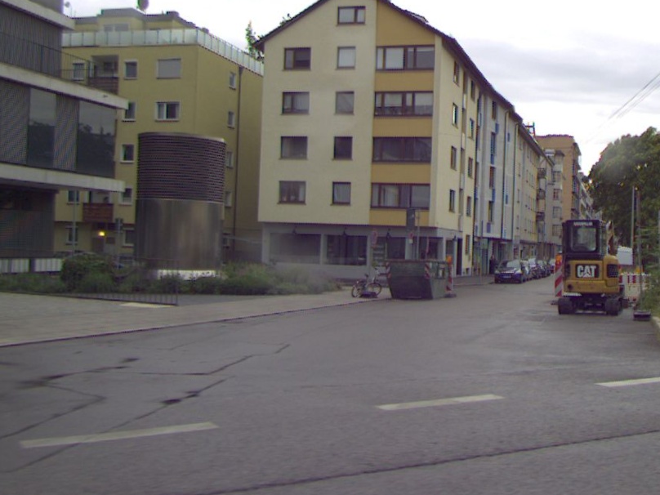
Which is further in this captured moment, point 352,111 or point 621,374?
point 352,111

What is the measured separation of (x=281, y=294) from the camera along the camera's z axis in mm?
24681

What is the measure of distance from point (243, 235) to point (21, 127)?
30230mm

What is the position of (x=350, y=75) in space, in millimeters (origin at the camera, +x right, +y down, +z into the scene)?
(1313, -10385, 50523)

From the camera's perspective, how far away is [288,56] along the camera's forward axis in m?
56.1

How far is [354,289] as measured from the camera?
96.1 feet

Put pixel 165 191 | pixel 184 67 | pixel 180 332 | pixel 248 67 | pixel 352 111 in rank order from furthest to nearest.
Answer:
pixel 248 67 > pixel 184 67 > pixel 352 111 > pixel 165 191 > pixel 180 332

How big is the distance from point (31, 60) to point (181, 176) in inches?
429

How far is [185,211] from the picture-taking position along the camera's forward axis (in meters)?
31.3

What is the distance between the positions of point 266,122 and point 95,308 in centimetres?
3611

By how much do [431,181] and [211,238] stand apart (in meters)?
20.1

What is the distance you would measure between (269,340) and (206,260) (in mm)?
19722

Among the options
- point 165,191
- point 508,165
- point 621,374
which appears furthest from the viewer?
point 508,165

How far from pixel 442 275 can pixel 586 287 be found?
11.3 meters

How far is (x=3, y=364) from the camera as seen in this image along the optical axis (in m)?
9.91

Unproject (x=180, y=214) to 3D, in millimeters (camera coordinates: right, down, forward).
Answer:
(-5539, -1225, 31275)

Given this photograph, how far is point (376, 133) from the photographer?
50087 mm

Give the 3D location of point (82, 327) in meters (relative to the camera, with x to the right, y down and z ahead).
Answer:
(-4.05, 1.28, 13.97)

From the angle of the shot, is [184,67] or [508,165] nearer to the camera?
[184,67]

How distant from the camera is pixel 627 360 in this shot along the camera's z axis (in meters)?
10.1

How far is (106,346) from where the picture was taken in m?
11.5

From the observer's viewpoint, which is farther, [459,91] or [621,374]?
[459,91]

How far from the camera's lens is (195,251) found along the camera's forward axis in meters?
31.6
